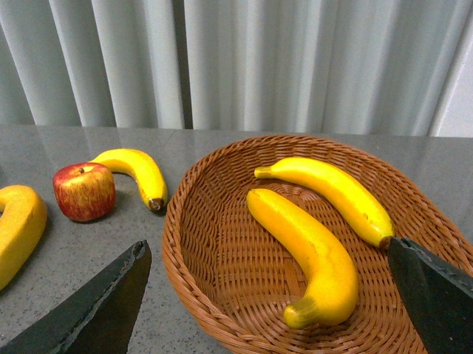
What move in the plane perpendicular to the gripper's axis makes the tool tip face the wicker basket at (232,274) head-on in centimeters?
=> 1.2 cm to the left / 14.0 cm down.
The distance from the gripper fingertips to the small apple is what in centimeters?
=> Approximately 29.9 cm.
Sideways, where's the yellow banana at (358,206) compared to the fingertips in centimeters?
=> 12.1 cm to the right.
